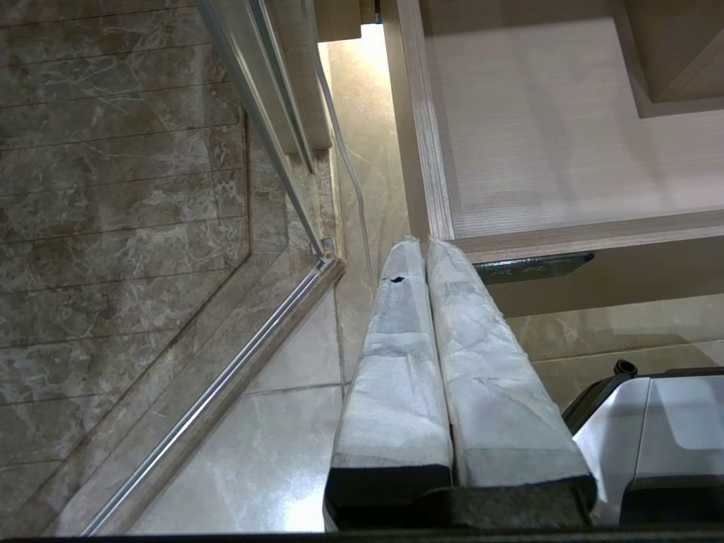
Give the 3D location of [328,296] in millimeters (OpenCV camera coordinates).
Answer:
(-49, 35, 706)

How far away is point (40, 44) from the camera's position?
0.828 meters

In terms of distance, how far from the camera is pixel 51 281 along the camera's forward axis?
703 mm

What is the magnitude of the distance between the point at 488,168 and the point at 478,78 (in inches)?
3.93

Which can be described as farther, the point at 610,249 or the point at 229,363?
the point at 229,363

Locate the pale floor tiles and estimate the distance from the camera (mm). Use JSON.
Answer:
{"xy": [274, 467], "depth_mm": 644}

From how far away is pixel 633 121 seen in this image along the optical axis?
1.586ft

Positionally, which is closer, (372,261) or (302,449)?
(302,449)

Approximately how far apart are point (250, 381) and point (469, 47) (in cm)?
49.7

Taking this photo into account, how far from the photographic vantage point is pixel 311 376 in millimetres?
675

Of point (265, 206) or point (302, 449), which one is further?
point (265, 206)

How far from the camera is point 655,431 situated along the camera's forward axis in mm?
420

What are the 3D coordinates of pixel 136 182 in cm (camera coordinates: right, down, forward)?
(-34.1, -13.4, 75.2)

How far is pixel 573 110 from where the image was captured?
1.602 feet

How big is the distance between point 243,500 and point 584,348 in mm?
503

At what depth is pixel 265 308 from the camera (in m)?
0.677

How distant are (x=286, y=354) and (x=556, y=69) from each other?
483 millimetres

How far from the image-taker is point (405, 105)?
38.7 centimetres
